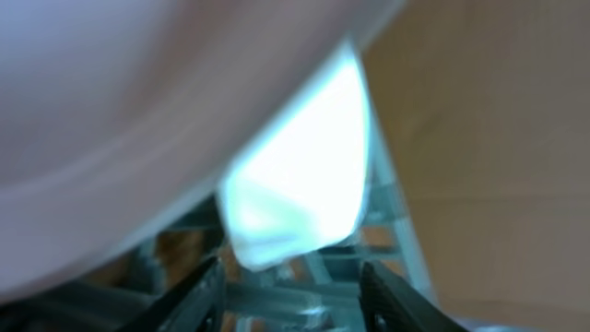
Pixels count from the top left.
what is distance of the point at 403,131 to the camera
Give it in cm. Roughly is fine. approximately 37 cm
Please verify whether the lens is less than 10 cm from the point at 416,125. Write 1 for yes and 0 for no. 0
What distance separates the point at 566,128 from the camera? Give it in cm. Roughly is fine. approximately 29 cm
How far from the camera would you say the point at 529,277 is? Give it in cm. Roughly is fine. approximately 38 cm
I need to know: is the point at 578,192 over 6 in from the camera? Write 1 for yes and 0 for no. 1
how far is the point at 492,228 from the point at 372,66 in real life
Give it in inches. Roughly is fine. approximately 10 in
